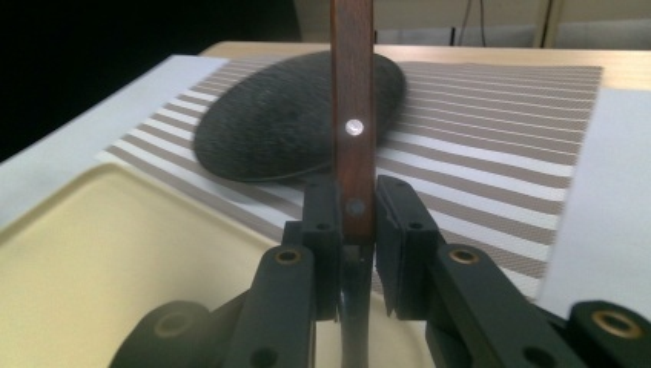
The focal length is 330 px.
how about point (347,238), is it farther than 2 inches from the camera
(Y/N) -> Y
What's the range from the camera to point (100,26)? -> 29.3 inches
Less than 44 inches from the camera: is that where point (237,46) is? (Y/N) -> Y
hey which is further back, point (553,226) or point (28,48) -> point (28,48)
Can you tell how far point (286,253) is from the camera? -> 2.8 inches
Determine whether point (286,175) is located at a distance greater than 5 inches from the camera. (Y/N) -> Y
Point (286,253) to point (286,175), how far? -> 7.0 inches
